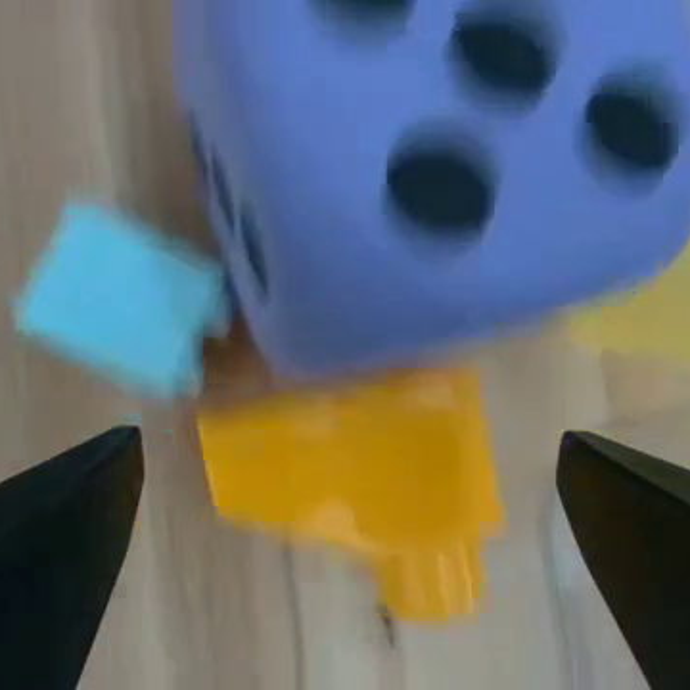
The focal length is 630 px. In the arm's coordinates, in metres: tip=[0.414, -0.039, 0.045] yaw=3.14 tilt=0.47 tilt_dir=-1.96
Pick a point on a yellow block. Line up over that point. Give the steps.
Yellow block: pixel (353, 470)
Where the gripper would land: (321, 442)
Offset right in the picture ≈ 0.007 m
Offset up in the picture ≈ -0.006 m
Picture right, in the arm's axes = (cos(yaw), sin(yaw)) = (cos(3.14), sin(3.14)) = (-1.000, 0.002)
Picture up, in the arm's axes = (-sin(yaw), cos(yaw)) = (-0.002, -1.000)
Move = offset right × picture right + offset up × picture up = 0.007 × (-1.000, 0.002) + (-0.006) × (-0.002, -1.000) = (-0.007, 0.006) m
New position = tip + move = (0.414, -0.039) + (-0.007, 0.006) = (0.407, -0.033) m
Length of the move = √((-0.007)² + 0.006²) = 0.009 m
Lined up to begin with (within 0.02 m)? 0.009 < 0.02, so yes
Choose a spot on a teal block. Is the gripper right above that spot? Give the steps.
Teal block: pixel (125, 296)
Where the gripper would land: (321, 442)
Offset right in the picture ≈ -0.043 m
Offset up in the picture ≈ 0.033 m
Picture right, in the arm's axes = (cos(yaw), sin(yaw)) = (cos(3.14), sin(3.14)) = (-1.000, 0.002)
Picture up, in the arm's axes = (-sin(yaw), cos(yaw)) = (-0.002, -1.000)
Move = offset right × picture right + offset up × picture up = -0.043 × (-1.000, 0.002) + 0.033 × (-0.002, -1.000) = (0.043, -0.033) m
New position = tip + move = (0.414, -0.039) + (0.043, -0.033) = (0.457, -0.072) m
Length of the move = √(0.043² + (-0.033)²) = 0.054 m
Lined up (within 0.02 m)? 0.054 ≥ 0.02, so no
